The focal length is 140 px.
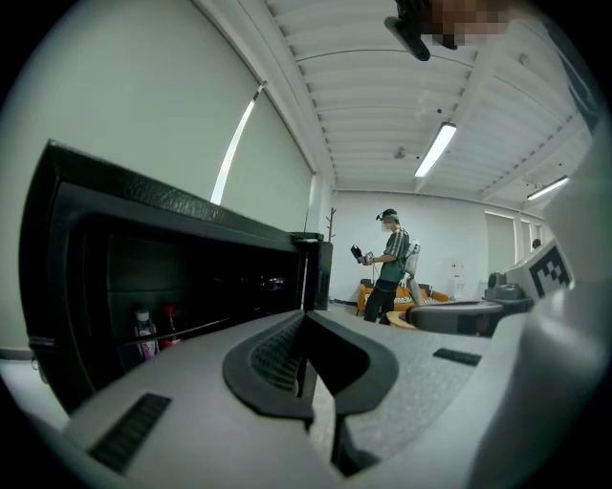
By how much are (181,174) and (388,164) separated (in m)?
3.14

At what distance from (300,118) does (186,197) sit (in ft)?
6.47

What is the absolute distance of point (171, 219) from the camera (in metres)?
0.09

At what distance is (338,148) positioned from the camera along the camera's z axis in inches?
88.39

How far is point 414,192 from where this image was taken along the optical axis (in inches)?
108.17

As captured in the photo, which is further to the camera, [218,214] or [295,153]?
[295,153]

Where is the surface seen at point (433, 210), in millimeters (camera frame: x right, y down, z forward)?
(3015, -722, 2641)

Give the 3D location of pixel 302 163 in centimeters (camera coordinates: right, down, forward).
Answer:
(-1.7, -120.9, 207.2)

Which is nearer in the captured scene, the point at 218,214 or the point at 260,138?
the point at 218,214

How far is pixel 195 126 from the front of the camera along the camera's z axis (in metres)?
0.58

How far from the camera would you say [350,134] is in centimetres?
186.7

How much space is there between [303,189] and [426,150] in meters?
2.19

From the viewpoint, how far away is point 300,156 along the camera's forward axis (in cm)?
196.4

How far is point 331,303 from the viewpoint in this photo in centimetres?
309.3

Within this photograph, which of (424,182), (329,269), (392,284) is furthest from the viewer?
(424,182)

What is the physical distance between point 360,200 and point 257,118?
2847 mm

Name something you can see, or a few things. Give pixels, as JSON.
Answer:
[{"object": "clear bottle", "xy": [142, 331]}]

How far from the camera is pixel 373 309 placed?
1544 mm
